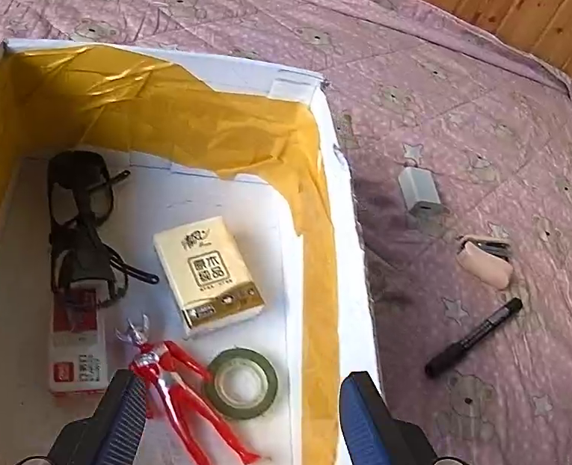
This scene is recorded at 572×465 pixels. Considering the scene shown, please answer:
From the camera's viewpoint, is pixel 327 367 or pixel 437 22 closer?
pixel 327 367

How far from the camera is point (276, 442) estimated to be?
0.27 metres

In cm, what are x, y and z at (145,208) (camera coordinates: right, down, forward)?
(-10.8, -1.9, 34.3)

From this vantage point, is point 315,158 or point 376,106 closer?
point 315,158

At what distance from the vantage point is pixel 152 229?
0.34 m

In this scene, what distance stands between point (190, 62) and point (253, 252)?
5.84 inches

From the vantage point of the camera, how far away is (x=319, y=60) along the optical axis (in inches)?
21.00

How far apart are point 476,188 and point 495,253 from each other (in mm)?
102

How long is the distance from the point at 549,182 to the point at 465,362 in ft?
1.11

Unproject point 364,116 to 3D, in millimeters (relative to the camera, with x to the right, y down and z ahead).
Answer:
(85, -123, 475)

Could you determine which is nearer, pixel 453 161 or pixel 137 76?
pixel 137 76

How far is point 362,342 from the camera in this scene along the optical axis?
203 mm

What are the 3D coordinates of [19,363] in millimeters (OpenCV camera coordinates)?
(-170, 83, 250)

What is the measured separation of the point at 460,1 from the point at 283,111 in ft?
1.71

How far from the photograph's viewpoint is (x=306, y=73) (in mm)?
299

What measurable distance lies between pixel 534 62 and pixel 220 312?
2.489 ft

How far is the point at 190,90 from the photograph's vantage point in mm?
302

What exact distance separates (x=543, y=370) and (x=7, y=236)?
0.47 metres

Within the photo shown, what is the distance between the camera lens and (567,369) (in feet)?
1.25

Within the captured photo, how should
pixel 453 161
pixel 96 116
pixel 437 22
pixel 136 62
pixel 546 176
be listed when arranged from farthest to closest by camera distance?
1. pixel 437 22
2. pixel 546 176
3. pixel 453 161
4. pixel 96 116
5. pixel 136 62

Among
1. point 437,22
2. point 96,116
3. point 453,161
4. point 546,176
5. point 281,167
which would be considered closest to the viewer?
point 96,116

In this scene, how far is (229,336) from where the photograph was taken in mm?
305

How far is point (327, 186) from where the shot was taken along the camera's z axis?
0.28 m
